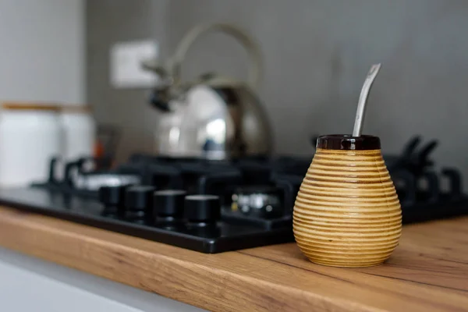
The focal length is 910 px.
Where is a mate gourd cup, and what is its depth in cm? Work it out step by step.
Location: (348, 205)
Edges: (346, 266), (348, 136)
Size in pixels = √((348 - 346)² + (266 - 136)²) = 130 px
Real size ≈ 12.4 cm
Distance = focal length × real size / size in pixels = 910 × 12.4 / 130 = 86.8 cm
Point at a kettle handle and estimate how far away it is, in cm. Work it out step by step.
Location: (228, 30)
Edges: (178, 45), (261, 54)
Size in pixels = √((261 - 178)² + (54 - 45)²) = 83 px
Real size ≈ 13.4 cm
Distance = focal length × real size / size in pixels = 910 × 13.4 / 83 = 146.9 cm
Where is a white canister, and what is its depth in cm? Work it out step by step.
Location: (77, 132)
Edges: (76, 105), (78, 157)
Size in pixels = √((78 - 76)² + (157 - 105)²) = 52 px
Real size ≈ 9.1 cm
Distance = focal length × real size / size in pixels = 910 × 9.1 / 52 = 159.2 cm
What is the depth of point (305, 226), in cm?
87.8
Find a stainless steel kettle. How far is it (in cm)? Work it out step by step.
Location: (210, 106)
Edges: (177, 47), (236, 156)
Size in pixels = √((236 - 177)² + (156 - 47)²) = 124 px
Real size ≈ 18.4 cm
Distance = focal length × real size / size in pixels = 910 × 18.4 / 124 = 135.0 cm
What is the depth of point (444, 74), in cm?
129.7
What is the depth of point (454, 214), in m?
1.092
